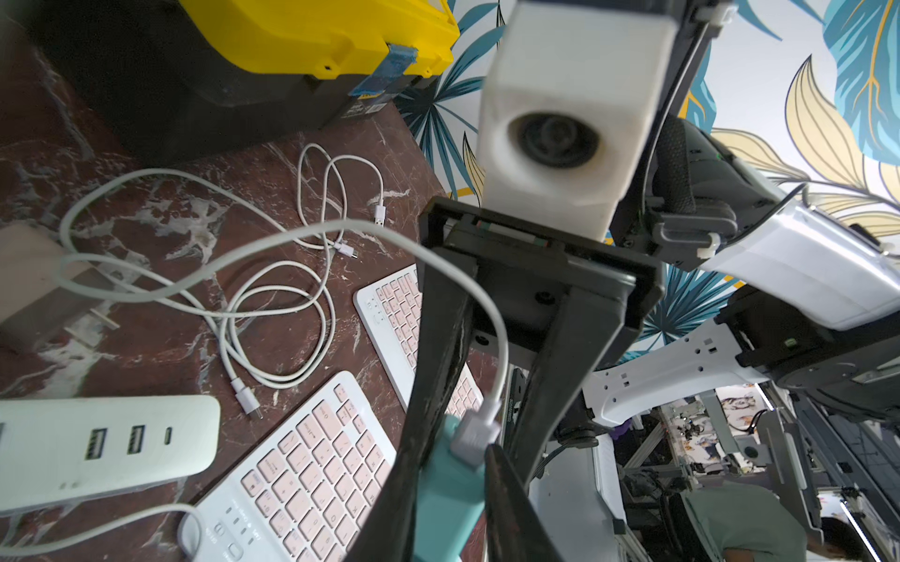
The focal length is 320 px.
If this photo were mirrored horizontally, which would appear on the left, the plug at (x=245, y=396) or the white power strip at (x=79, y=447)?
The plug.
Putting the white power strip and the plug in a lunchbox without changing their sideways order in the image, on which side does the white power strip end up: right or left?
Left.
